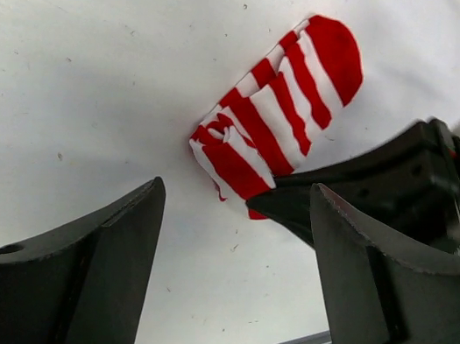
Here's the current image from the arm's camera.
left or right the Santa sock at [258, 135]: right
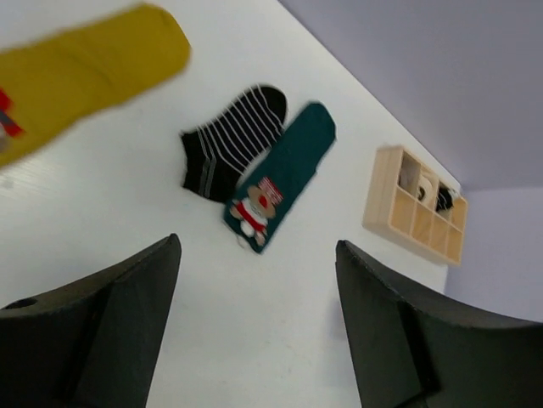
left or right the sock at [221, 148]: left
